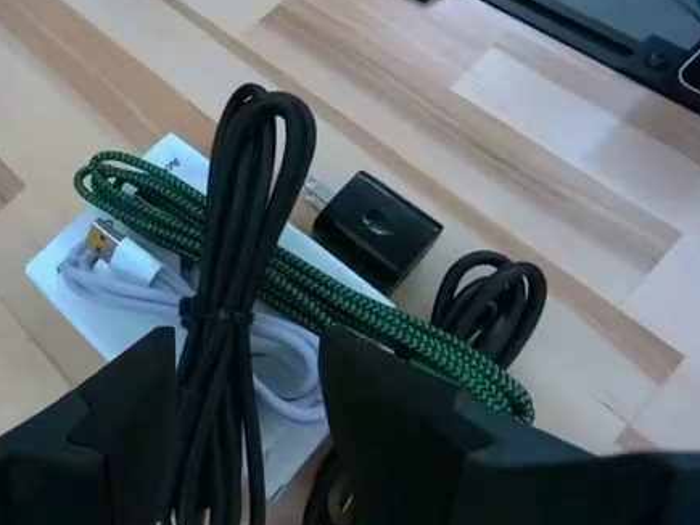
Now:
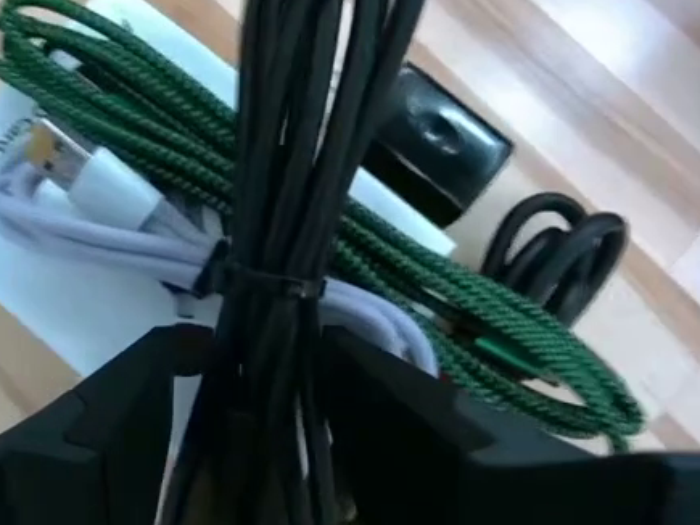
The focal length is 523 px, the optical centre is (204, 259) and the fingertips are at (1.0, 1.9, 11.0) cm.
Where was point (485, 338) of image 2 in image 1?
[415, 359]
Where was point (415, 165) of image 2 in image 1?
[367, 244]
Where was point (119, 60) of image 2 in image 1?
[158, 186]
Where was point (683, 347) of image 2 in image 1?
[642, 370]
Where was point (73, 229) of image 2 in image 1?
[113, 287]
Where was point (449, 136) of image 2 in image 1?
[389, 221]
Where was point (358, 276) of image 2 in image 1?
[314, 315]
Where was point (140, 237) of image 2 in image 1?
[149, 291]
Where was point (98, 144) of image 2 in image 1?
[130, 236]
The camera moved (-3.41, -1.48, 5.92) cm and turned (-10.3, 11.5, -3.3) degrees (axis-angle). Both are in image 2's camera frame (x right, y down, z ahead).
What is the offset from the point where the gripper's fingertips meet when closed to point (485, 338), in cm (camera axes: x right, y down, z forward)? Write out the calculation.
Match in image 1: (415, 359)
Lens distortion: small
Corrected for the turn = (415, 359) rotated by (10.3, -11.5, 3.3) degrees = (295, 269)
Shift in x = 295 - 485 = -190 px
Pixels from centre = 295 - 204 = 91 px
Depth = (focal length * move right - pixels from centre * move ahead) / shift = (523 * (-3.41) - 91 * 5.92) / (-190) = (-1783.43 - 538.72) / (-190) = -2322.15 / (-190) = 12.2 cm
Right of the camera = (x - centre x) * depth / focal length = (485 - 204) * 12.2 / 523 = 6.6 cm
Down from the camera = (y - centre y) * depth / focal length = (338 - 259) * 12.2 / 523 = 1.8 cm
From the fingertips = (right, down, depth) - fingertips = (6.6, 1.8, 12.2) - (1.0, 1.9, 11.0) = (5.6, -0.1, 1.2) cm
Between the fingers? no
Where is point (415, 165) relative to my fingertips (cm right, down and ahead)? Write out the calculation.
Match in image 1: (367, 244)
Lens distortion: small
Corrected for the turn = (367, 244) rotated by (10.3, -11.5, 3.3) degrees = (262, 157)
Shift in x = 262 - 415 = -153 px
Pixels from centre = 262 - 204 = 58 px
Depth = (focal length * move right - pixels from centre * move ahead) / shift = (523 * (-3.41) - 58 * 5.92) / (-153) = (-1783.43 - 343.36) / (-153) = -2126.79 / (-153) = 13.9 cm
Right of the camera = (x - centre x) * depth / focal length = (415 - 204) * 13.9 / 523 = 5.6 cm
Down from the camera = (y - centre y) * depth / focal length = (165 - 259) * 13.9 / 523 = -2.5 cm
From the fingertips = (right, down, depth) - fingertips = (5.6, -2.5, 13.9) - (1.0, 1.9, 11.0) = (4.6, -4.4, 2.9) cm
Between the fingers? no
